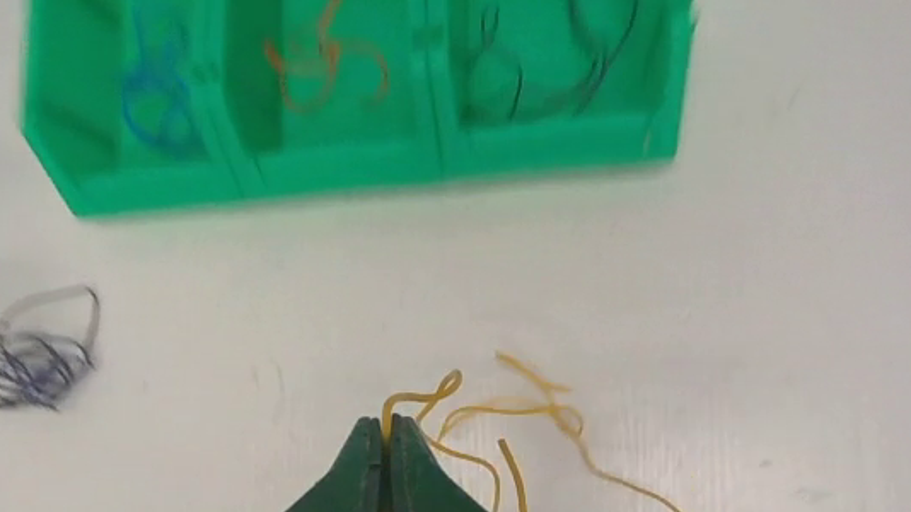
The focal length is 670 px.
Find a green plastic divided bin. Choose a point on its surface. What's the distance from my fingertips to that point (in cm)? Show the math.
Where the fingertips would meet: at (386, 429), depth ~ 14.9 cm
Green plastic divided bin: at (533, 46), depth ~ 38.6 cm
Forward = object depth - fingertip depth = 38.6 - 14.9 = 23.7 cm
Right of the fingertips ~ 8.3 cm
Down from the fingertips ~ -19.4 cm
Total distance = sqrt(forward**2 + right**2 + down**2) = sqrt(23.7**2 + 8.3**2 + (-19.4)**2) = 31.7 cm
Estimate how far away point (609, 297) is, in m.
0.362
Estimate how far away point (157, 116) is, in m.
0.447
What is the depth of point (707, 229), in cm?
35.5
